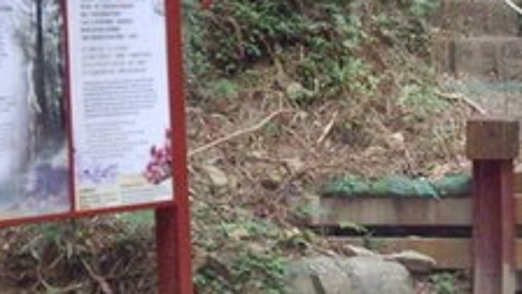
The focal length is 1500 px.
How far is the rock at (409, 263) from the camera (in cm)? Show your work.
Endpoints: (385, 255), (436, 267)
Real span ≈ 28.3 cm
Span in the image = √((436 − 385)² + (267 − 255)²) = 52 px
Depth = focal length × real span ÷ span in the image = 1500 × 28.3 ÷ 52 = 816.3 cm
